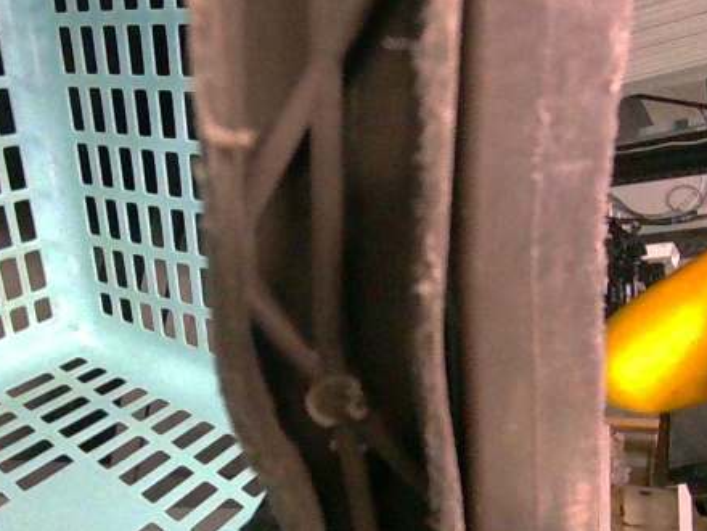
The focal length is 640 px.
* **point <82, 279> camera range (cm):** 31
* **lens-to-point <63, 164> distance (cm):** 29
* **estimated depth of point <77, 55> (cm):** 27
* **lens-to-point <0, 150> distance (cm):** 27
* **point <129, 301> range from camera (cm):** 31
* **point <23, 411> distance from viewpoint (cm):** 27
